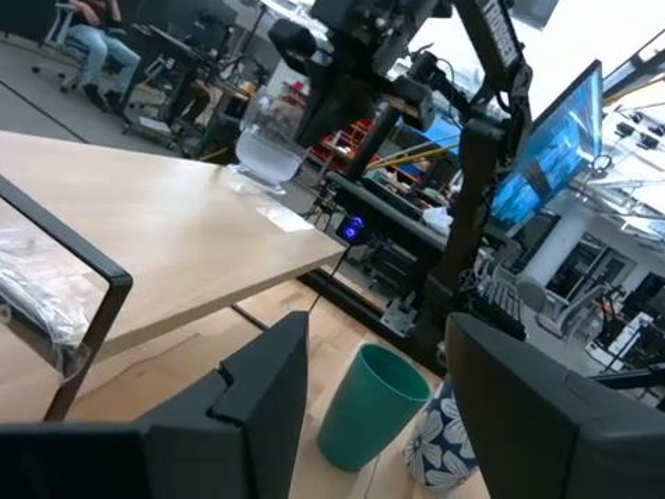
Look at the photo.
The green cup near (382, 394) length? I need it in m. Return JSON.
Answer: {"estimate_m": 0.119}
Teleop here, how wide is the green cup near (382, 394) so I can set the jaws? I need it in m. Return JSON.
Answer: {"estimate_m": 0.068}
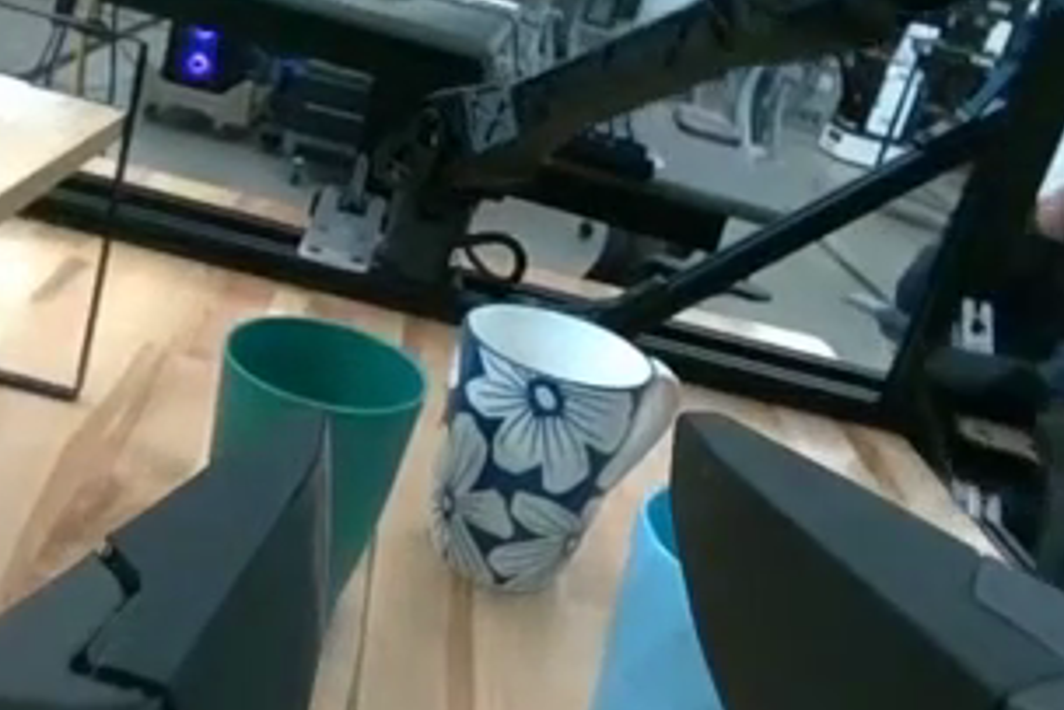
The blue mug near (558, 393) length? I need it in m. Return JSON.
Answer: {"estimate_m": 0.122}
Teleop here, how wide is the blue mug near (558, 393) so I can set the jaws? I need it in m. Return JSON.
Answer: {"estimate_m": 0.078}
